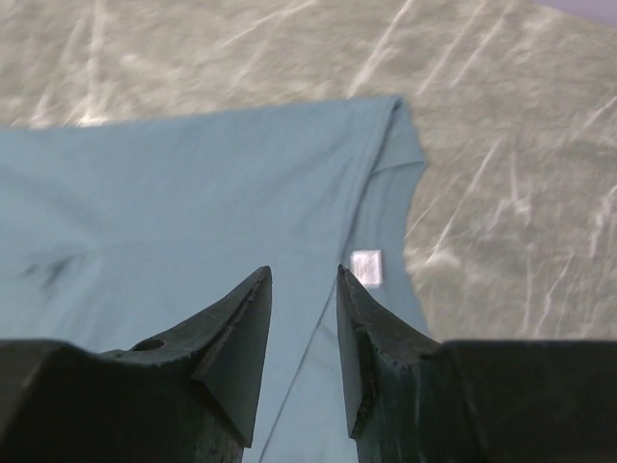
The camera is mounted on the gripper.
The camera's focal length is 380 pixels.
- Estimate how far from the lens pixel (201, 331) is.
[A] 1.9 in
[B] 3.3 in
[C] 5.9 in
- B
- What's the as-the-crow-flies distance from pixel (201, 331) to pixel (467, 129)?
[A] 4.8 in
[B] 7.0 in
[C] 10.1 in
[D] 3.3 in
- C
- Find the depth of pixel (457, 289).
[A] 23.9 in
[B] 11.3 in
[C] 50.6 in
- B
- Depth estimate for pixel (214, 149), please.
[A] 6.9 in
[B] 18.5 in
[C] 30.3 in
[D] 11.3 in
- D
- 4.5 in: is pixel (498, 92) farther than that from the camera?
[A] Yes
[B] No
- A
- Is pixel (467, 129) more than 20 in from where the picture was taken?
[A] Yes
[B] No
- B
